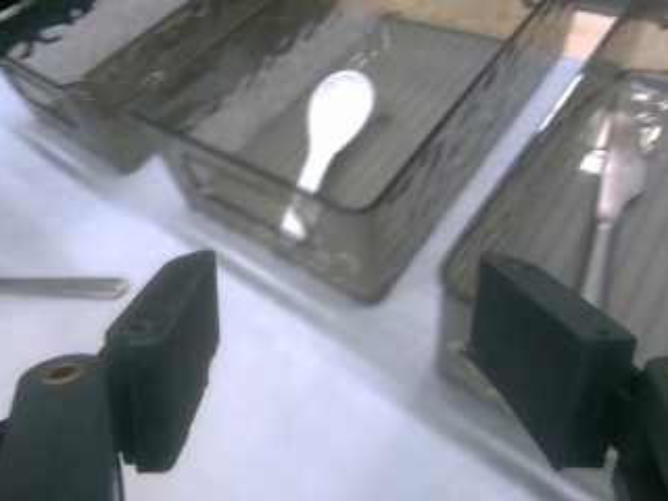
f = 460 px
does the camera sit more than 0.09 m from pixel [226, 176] yes
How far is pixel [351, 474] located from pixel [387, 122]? about 0.224 m
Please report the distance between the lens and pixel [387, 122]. about 0.317 m
